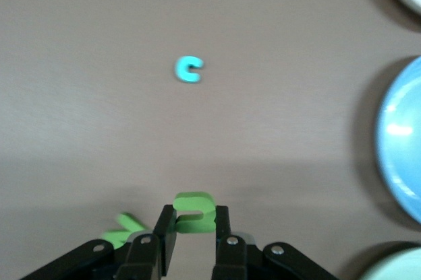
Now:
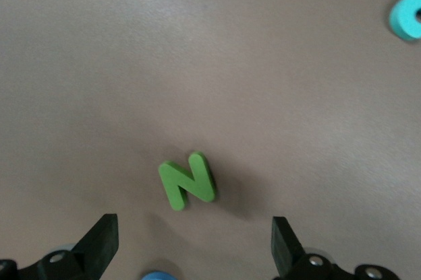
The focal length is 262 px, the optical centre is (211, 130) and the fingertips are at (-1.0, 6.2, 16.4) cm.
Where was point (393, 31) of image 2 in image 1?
[177, 79]
